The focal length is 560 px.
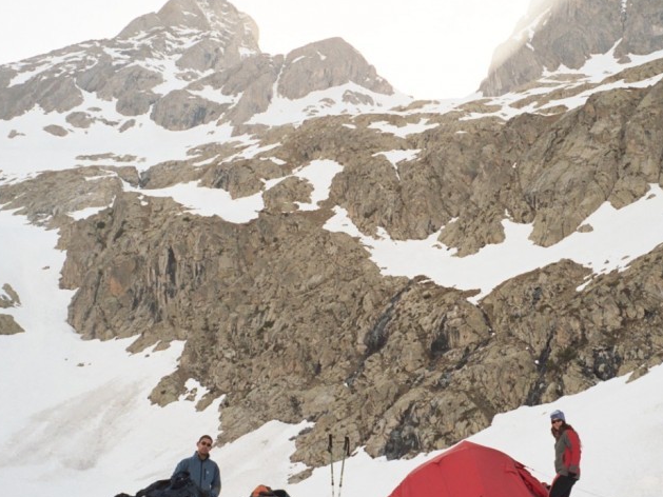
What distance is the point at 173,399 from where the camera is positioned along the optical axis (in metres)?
46.4

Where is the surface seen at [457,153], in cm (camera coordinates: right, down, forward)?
(1360, -1024, 5942)

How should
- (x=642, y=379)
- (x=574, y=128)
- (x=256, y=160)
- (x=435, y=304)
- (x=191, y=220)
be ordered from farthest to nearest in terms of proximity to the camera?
(x=256, y=160), (x=191, y=220), (x=574, y=128), (x=435, y=304), (x=642, y=379)

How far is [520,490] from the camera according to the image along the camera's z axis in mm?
11582

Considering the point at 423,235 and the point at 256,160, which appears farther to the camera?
the point at 256,160

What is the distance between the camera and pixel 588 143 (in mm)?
51001

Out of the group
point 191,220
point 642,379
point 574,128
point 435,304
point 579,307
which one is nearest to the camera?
point 642,379

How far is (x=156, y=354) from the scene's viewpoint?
177ft

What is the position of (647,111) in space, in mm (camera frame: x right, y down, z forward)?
(29339, -12767, 50042)

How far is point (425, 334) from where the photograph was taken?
40.3 metres

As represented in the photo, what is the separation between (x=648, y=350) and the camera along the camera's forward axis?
29582 millimetres

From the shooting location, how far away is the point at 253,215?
2464 inches

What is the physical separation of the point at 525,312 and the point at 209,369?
26.8 meters

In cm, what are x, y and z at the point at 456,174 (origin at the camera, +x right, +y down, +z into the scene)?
(1321, -781, 5824)

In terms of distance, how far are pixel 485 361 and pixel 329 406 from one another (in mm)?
11644

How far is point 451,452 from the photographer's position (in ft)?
40.3

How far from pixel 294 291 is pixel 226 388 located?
1084 cm

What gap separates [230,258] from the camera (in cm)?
5887

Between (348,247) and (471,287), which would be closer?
(471,287)

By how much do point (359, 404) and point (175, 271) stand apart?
98.9 feet

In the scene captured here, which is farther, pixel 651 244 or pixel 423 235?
pixel 423 235

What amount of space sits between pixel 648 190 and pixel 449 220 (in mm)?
18109

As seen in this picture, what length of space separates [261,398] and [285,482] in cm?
975
